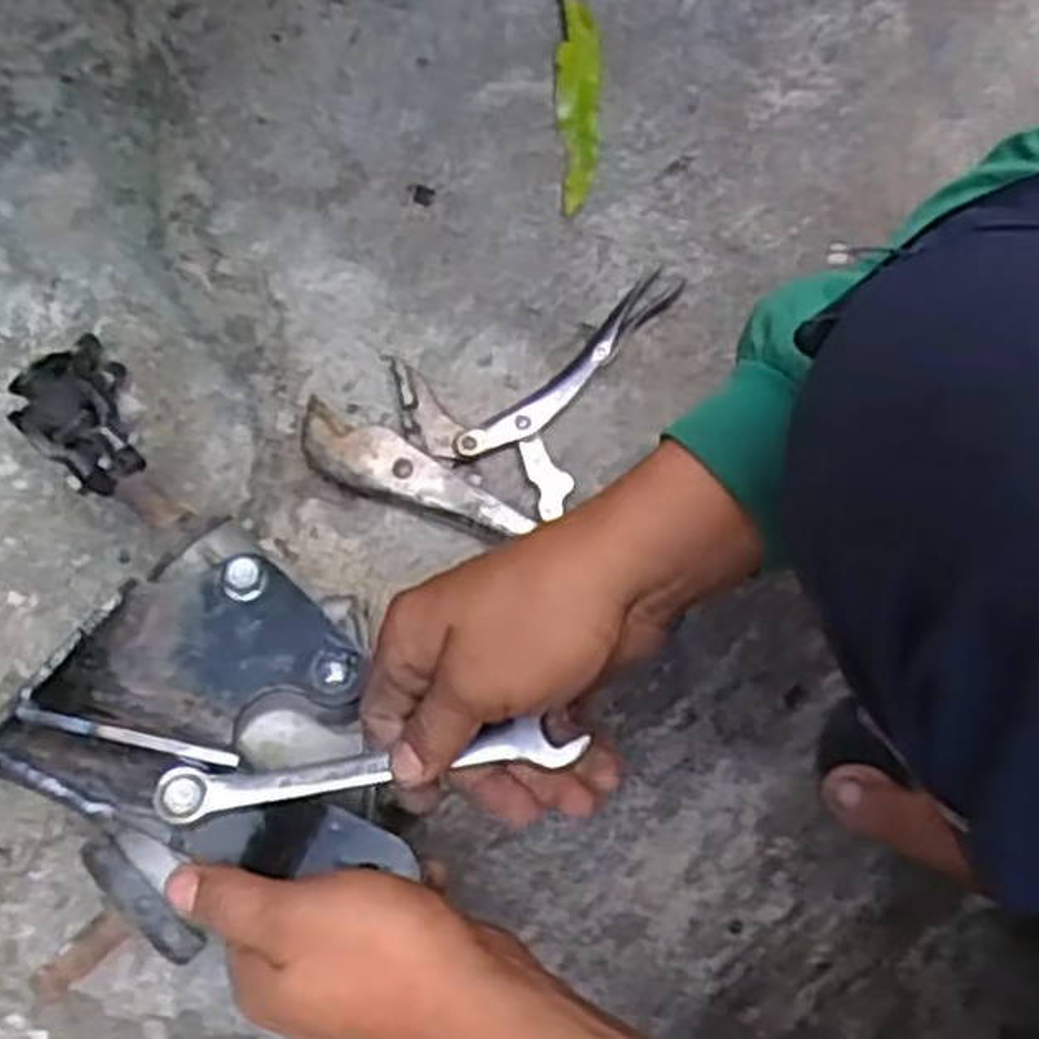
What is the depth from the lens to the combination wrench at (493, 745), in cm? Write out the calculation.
Opposite edges: (154, 798), (590, 737)
Real size across the line of sight ~ 16.7 cm
Apparent size = sqrt((590 - 154)**2 + (798 - 737)**2) = 440 px
Focal length ~ 1140 px
Distance = focal length * real size / apparent size = 1140 * 16.7 / 440 = 43.3 cm
